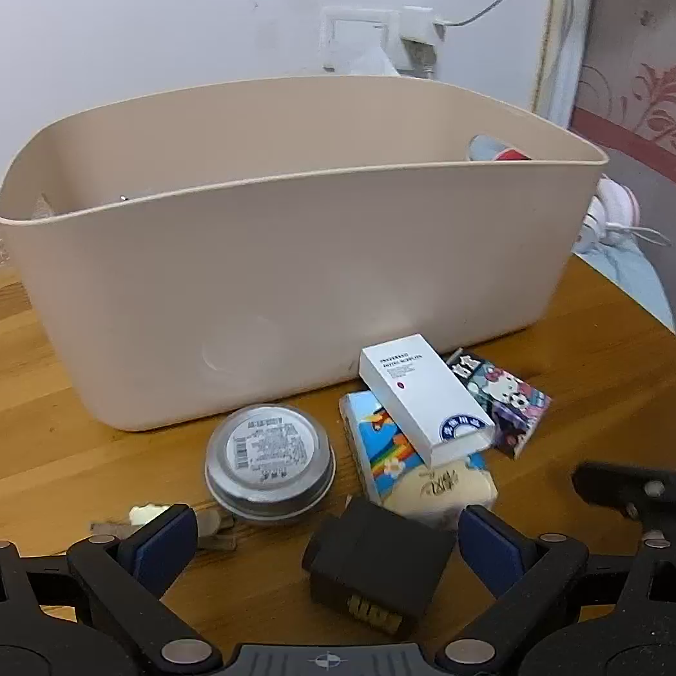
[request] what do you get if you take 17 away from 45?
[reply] taking 17 away from 45 leaves 28.
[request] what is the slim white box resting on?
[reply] a colourful packet
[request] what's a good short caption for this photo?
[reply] gripper over a cluttered wooden table
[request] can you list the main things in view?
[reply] there's a big beige bin, a round metal tin, a white box, a couple of colourful packs, a black blocky object and a gripper on a wooden table.
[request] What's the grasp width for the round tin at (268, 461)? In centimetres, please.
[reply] Approx. 5.3 cm
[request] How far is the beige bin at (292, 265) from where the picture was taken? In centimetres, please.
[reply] Approx. 16.6 cm
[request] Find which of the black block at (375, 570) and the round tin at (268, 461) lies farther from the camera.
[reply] The round tin
